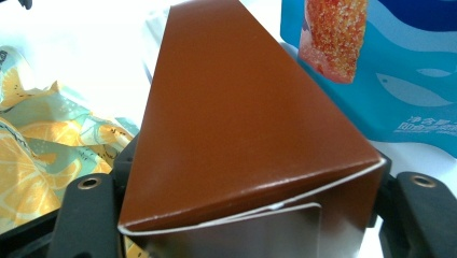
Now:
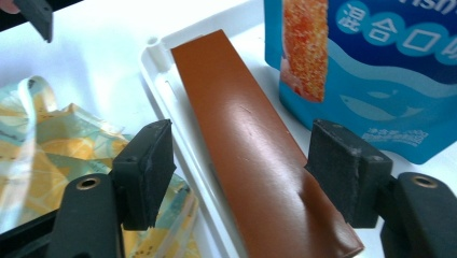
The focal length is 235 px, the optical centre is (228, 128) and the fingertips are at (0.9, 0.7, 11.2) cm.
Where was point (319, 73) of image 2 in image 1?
[351, 46]
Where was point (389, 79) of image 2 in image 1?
[453, 50]
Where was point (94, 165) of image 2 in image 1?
[82, 152]
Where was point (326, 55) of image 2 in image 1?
[363, 20]
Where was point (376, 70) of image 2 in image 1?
[436, 38]
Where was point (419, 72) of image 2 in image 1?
out of view
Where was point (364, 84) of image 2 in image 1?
[415, 58]
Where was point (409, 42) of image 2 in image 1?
out of view
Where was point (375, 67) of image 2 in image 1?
[435, 33]
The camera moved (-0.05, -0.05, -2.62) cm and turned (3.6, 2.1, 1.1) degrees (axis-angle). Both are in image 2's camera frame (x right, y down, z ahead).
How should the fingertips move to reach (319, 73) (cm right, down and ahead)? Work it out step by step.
Same point in image 1: (351, 46)
Lens distortion: small
Without the rotation = (351, 46) rotated by (-3.6, -2.1, -1.1) degrees = (337, 61)
Disparity in x = 337 - 319 = 18 px
Pixels from centre = 337 - 228 = 109 px
Depth = (focal length * move right - pixels from centre * move ahead) / disparity = (235 * (-0.05) - 109 * (-2.62)) / 18 = (-11.75 - (-285.58)) / 18 = 273.83 / 18 = 15.2 cm
Right of the camera = (x - centre x) * depth / focal length = (319 - 228) * 15.2 / 235 = 5.9 cm
Down from the camera = (y - centre y) * depth / focal length = (73 - 128) * 15.2 / 235 = -3.6 cm
Offset = (right, down, depth) - fingertips = (5.9, -3.6, 15.2) - (0.9, 0.7, 11.2) = (5.0, -4.3, 4.0) cm
Is that point where the fingertips would close? no
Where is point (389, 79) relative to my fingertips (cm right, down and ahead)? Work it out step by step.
Same point in image 1: (453, 50)
Lens distortion: small
Without the rotation = (453, 50) rotated by (-3.6, -2.1, -1.1) degrees = (432, 64)
Disparity in x = 432 - 389 = 43 px
Pixels from centre = 432 - 228 = 204 px
Depth = (focal length * move right - pixels from centre * move ahead) / disparity = (235 * (-0.05) - 204 * (-2.62)) / 43 = (-11.75 - (-534.48)) / 43 = 522.73 / 43 = 12.2 cm
Right of the camera = (x - centre x) * depth / focal length = (389 - 228) * 12.2 / 235 = 8.4 cm
Down from the camera = (y - centre y) * depth / focal length = (79 - 128) * 12.2 / 235 = -2.5 cm
Offset = (right, down, depth) - fingertips = (8.4, -2.5, 12.2) - (0.9, 0.7, 11.2) = (7.5, -3.2, 1.0) cm
Is that point where the fingertips would close? no
